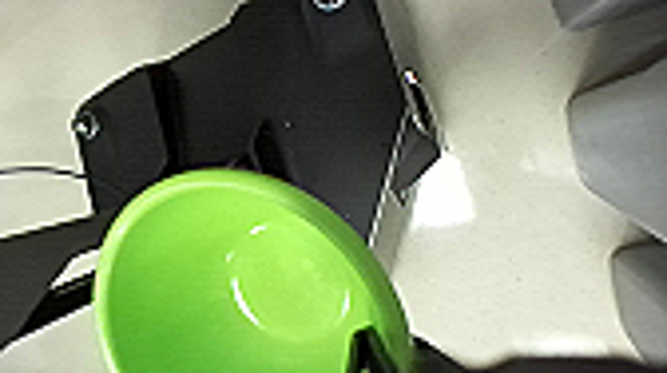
the bright green bowl @ 248,283 distance from lens = 7 inches
pixel 522,283 distance from lens = 29 inches
pixel 526,37 depth estimate = 27 inches
